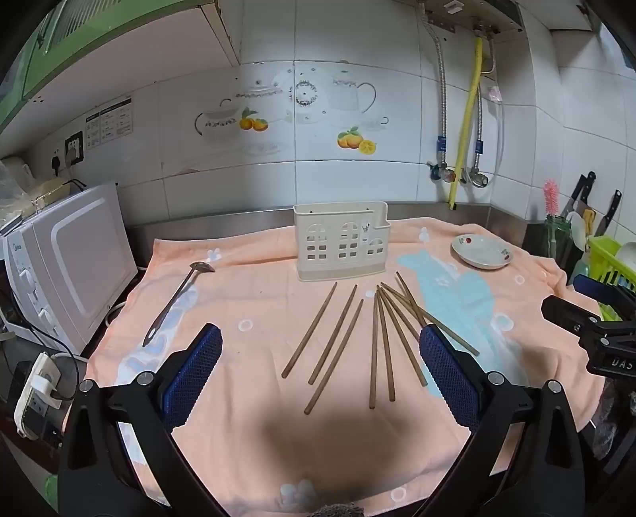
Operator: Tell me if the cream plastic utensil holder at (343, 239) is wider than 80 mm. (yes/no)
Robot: yes
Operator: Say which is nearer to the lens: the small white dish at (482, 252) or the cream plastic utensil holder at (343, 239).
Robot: the cream plastic utensil holder
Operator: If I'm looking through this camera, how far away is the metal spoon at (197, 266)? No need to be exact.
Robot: approx. 48 cm
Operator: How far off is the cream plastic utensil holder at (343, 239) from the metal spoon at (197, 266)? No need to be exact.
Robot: approx. 31 cm
